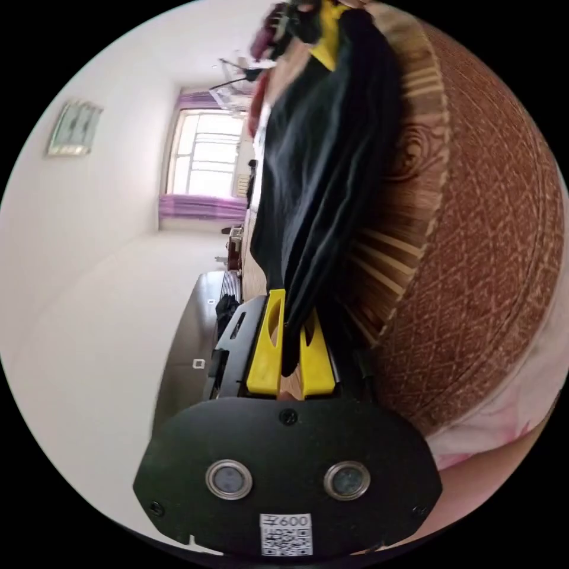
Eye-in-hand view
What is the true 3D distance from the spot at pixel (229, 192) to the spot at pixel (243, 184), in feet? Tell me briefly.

Somewhere around 1.6 ft.

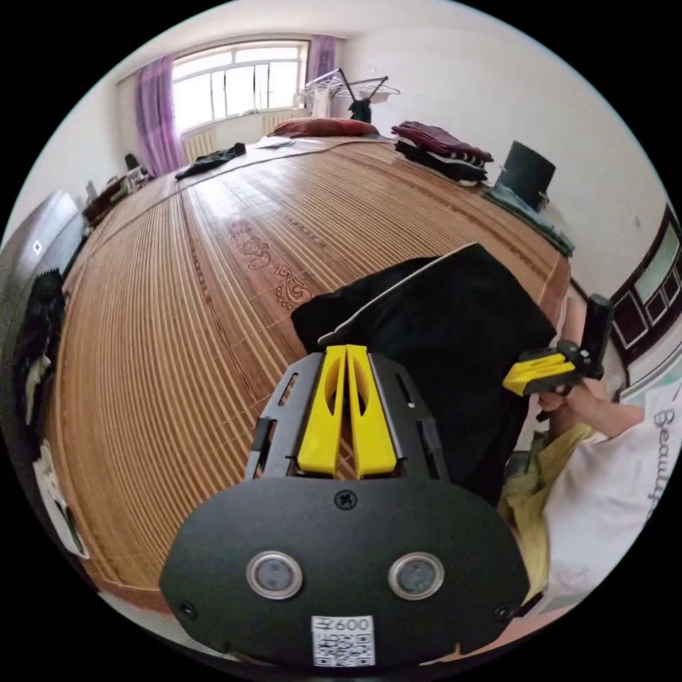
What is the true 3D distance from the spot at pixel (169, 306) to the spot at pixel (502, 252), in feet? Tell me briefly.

Somewhere around 3.1 ft.

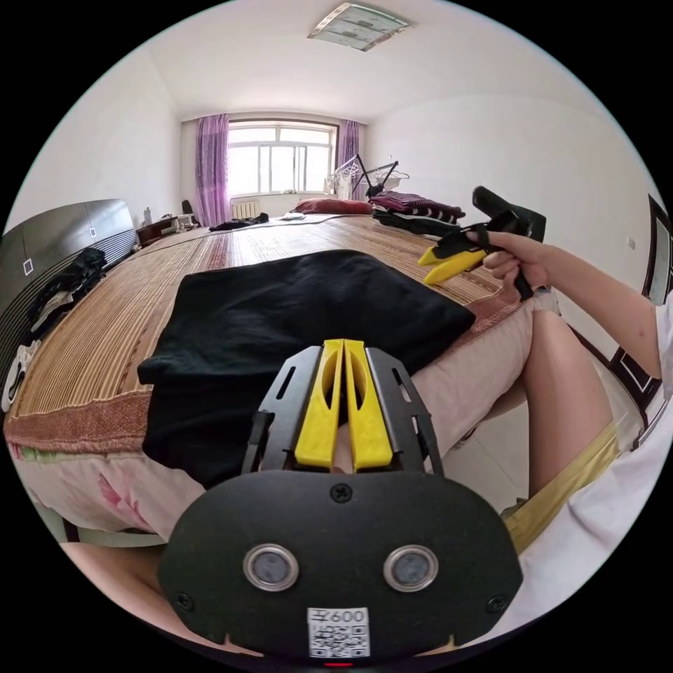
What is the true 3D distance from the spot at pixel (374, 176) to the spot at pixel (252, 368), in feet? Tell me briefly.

Somewhere around 15.9 ft.

